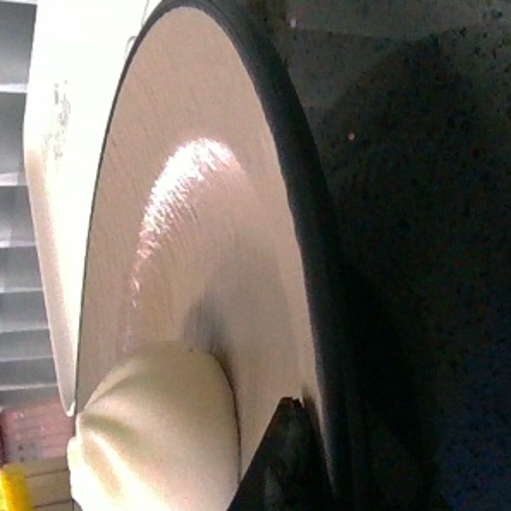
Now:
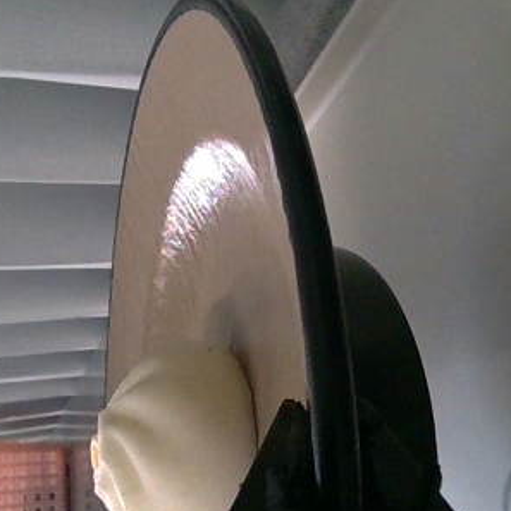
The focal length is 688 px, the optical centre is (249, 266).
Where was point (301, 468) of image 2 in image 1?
on the gripper
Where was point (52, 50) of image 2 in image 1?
out of view
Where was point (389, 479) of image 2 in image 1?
on the gripper
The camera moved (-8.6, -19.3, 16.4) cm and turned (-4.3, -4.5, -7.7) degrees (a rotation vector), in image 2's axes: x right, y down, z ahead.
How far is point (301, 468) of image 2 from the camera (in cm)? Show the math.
In image 1: it moves with the camera, so can't triangulate
Estimated depth ≈ 7.9 cm
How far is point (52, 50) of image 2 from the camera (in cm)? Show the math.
In image 1: out of view, so can't triangulate
Estimated depth ≈ 32.0 cm
